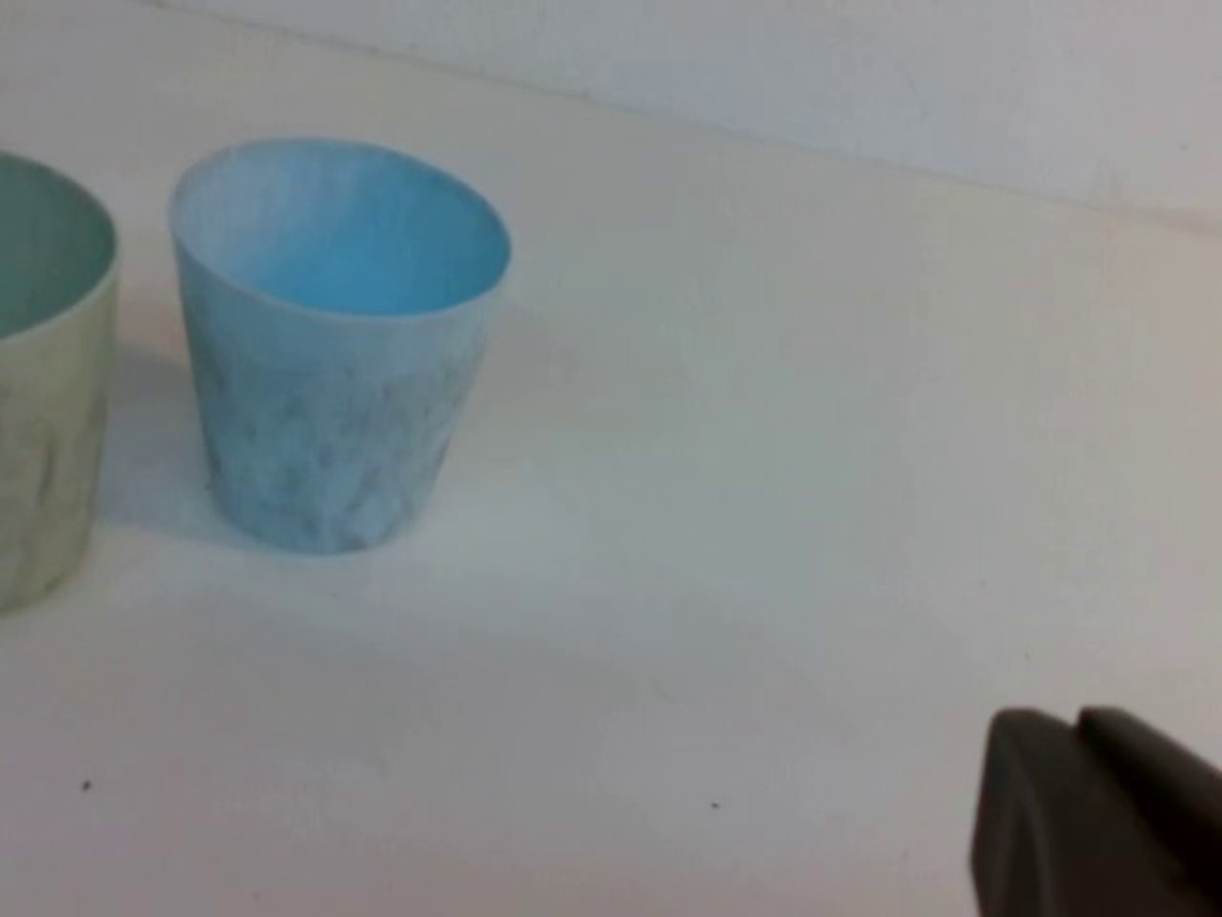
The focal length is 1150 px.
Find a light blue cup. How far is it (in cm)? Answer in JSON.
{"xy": [338, 339], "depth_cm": 23.8}
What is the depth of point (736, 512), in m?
0.346
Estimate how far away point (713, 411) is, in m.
0.377
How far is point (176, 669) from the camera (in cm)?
26.4
